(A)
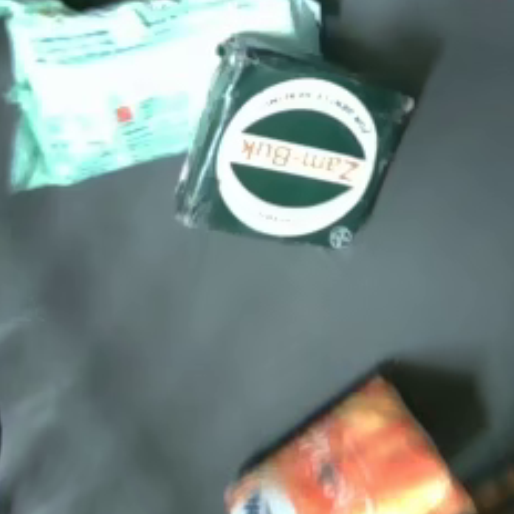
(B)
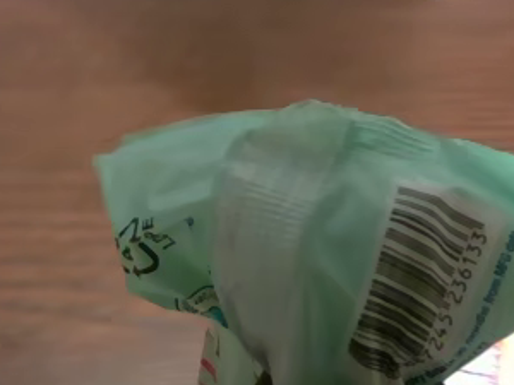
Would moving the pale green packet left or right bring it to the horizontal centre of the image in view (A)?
right
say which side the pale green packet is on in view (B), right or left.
right
